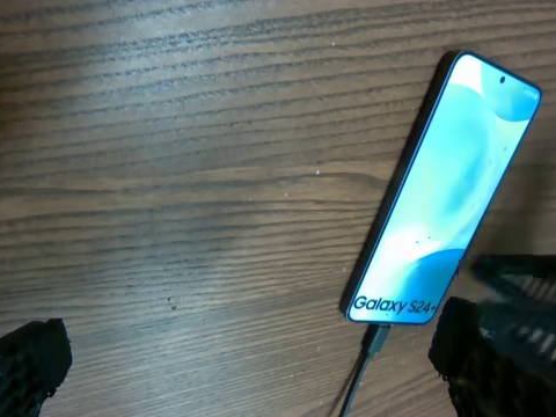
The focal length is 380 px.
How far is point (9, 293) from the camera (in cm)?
15.3
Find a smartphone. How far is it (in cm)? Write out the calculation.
Location: (482, 102)
Endpoints: (372, 321), (498, 66)
Apparent size = √((498 - 372)² + (321 - 66)²) = 284 px
True size ≈ 15.6 cm
Depth = focal length × true size / apparent size = 380 × 15.6 / 284 = 20.9 cm
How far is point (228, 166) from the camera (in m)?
0.167
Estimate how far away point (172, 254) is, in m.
0.173
